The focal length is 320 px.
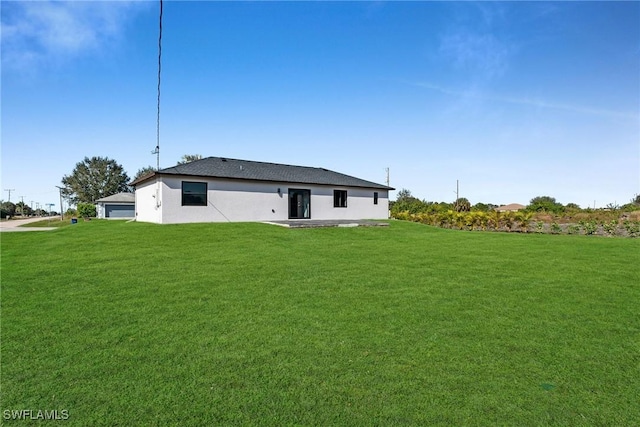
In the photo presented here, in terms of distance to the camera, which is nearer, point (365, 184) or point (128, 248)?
point (128, 248)

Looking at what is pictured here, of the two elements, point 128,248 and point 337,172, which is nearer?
point 128,248

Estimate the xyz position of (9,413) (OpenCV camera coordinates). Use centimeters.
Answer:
(-225, 145, 229)

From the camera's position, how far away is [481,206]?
3231cm

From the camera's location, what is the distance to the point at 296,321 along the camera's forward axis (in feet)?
13.2

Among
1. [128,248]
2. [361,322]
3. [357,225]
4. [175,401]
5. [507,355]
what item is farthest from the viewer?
[357,225]

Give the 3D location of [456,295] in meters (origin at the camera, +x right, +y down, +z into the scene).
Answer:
(2.22, 1.33, 5.14)

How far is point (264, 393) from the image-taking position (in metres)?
2.51

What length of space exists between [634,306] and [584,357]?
2.56m

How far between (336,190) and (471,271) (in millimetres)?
15620

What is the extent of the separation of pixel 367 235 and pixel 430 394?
1181 cm

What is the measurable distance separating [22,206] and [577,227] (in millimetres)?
100070

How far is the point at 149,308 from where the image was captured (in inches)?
175

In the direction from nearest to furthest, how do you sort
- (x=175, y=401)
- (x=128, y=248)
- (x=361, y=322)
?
(x=175, y=401), (x=361, y=322), (x=128, y=248)

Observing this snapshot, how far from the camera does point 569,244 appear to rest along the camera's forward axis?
11.2m

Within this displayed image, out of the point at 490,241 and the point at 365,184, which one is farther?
the point at 365,184

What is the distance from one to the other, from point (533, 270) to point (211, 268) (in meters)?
7.17

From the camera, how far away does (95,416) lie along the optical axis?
7.31ft

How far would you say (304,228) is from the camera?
15.3 m

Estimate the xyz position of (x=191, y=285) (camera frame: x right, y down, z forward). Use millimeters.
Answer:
(-2294, 1285, 5637)

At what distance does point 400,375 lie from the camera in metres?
2.79

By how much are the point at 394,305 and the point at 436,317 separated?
65cm

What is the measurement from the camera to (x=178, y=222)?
16188 mm
